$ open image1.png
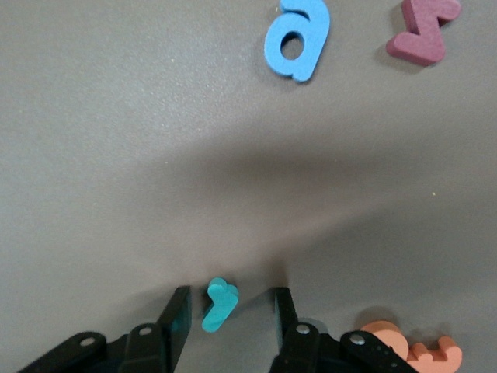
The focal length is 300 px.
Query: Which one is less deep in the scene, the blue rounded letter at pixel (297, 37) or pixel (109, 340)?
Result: The blue rounded letter at pixel (297, 37), it seems.
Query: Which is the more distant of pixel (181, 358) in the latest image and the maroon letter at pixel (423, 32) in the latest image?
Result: Probably pixel (181, 358) in the latest image.
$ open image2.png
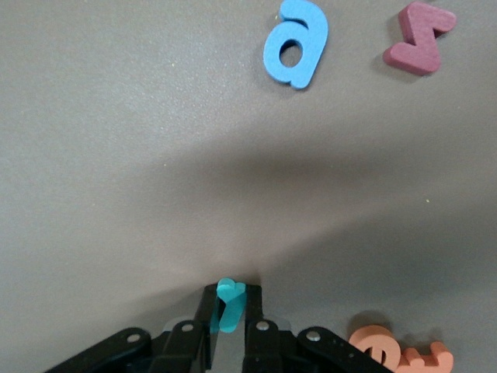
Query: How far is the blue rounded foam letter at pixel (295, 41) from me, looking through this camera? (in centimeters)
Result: 12.8 cm, roughly.
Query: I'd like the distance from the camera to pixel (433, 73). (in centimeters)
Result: Close to 13.7 cm.
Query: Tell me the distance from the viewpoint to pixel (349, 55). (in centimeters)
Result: That's 13.5 cm.
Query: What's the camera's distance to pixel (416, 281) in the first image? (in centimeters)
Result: I'd say 15.6 cm.
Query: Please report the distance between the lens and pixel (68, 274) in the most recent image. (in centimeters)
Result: Pixel (68, 274) in the most recent image sits about 15.6 cm away.
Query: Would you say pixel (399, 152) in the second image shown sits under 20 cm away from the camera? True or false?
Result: true
